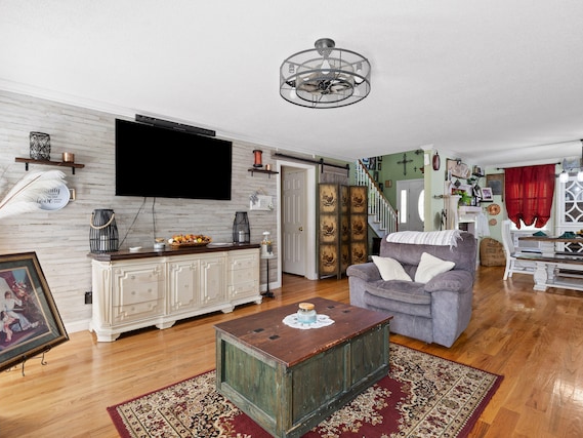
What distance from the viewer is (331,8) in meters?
1.84

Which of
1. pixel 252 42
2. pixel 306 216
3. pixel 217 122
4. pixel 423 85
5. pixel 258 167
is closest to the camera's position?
pixel 252 42

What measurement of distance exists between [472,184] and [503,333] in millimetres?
4939

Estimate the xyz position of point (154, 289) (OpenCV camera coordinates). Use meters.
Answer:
(-1.46, 0.76, 3.39)

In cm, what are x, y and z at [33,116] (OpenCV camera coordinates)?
(-251, -100, 314)

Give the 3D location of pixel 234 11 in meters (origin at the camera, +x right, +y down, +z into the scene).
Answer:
(-0.34, -1.25, 1.90)

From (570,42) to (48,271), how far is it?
16.0 feet

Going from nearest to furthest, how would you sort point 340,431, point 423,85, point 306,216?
1. point 340,431
2. point 423,85
3. point 306,216

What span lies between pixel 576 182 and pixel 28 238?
9.44m

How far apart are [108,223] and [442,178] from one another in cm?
546

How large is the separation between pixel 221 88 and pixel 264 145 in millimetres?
2019

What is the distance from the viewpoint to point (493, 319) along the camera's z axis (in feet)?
11.7

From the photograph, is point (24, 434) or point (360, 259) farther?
point (360, 259)

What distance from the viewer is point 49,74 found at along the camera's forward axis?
2808 millimetres

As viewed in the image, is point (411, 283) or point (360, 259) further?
point (360, 259)

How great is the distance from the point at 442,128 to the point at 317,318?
3541 mm

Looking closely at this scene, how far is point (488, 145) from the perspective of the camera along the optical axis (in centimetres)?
543

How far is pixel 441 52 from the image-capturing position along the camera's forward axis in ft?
7.66

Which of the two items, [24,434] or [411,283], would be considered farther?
[411,283]

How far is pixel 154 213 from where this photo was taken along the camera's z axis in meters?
3.94

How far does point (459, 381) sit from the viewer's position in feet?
7.37

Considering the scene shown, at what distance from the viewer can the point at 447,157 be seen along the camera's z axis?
5.94 m

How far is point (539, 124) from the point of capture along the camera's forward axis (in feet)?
13.6
